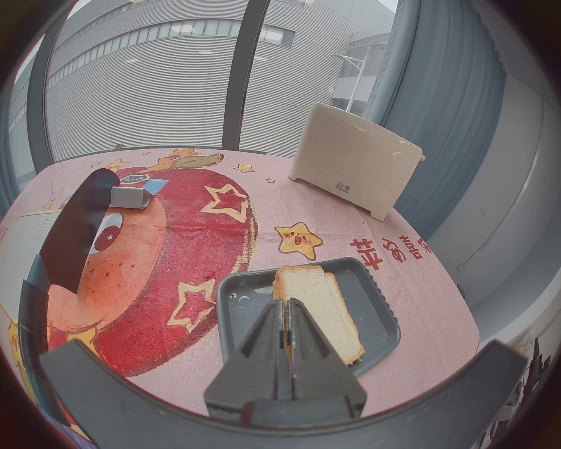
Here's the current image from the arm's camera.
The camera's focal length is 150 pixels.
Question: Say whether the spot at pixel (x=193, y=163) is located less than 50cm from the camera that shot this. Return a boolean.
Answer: true

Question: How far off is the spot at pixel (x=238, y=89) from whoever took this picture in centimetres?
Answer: 46.2cm

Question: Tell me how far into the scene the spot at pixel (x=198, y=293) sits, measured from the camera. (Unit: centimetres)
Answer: 11.8cm

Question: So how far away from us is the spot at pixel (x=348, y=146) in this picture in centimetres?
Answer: 24.3cm

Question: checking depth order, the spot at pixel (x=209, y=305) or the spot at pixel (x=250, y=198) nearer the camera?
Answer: the spot at pixel (x=209, y=305)

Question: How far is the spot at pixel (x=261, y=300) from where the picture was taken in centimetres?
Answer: 12.6cm

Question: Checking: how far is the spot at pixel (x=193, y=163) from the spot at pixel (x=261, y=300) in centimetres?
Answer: 30.4cm

